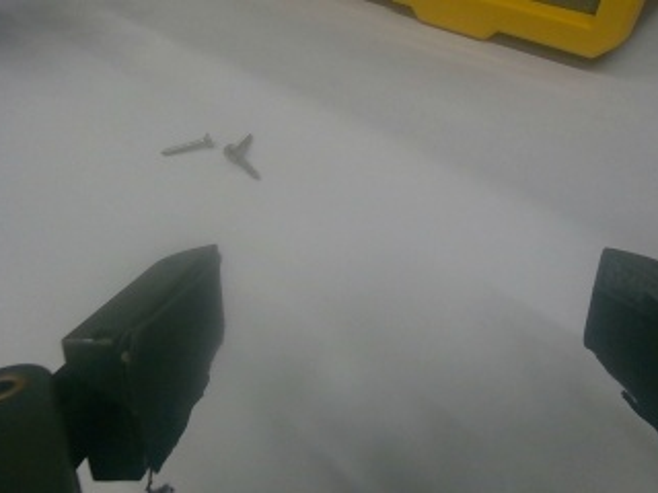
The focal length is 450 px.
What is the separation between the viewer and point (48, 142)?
239 millimetres

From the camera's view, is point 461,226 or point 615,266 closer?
point 615,266

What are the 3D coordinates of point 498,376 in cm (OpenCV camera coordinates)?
(5.3, 4.1, 13.6)

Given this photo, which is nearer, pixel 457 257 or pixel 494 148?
pixel 457 257

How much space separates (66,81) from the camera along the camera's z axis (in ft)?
0.92

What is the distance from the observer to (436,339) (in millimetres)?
146

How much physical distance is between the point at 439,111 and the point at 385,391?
153 millimetres

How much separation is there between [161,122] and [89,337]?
205 millimetres

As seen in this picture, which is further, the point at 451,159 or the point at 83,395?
the point at 451,159

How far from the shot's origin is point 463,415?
130 millimetres

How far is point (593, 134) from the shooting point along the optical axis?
0.21 meters

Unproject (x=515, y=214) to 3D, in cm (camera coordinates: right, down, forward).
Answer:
(7.6, -1.3, 17.8)

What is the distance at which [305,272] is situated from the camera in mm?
170

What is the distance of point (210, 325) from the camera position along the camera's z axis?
85 mm

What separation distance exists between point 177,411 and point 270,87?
0.717 ft

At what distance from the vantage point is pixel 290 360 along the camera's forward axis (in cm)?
14.7

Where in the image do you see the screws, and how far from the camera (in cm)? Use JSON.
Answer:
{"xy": [237, 150], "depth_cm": 22.1}

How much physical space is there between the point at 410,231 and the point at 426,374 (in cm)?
6.1
